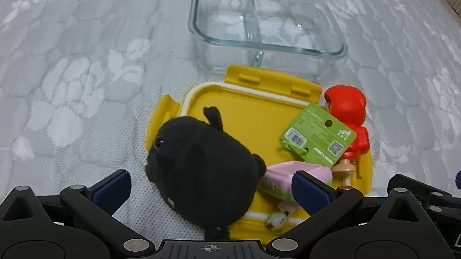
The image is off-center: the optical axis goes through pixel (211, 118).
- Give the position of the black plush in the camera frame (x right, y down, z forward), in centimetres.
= (-0.4, 3.9, 16.2)
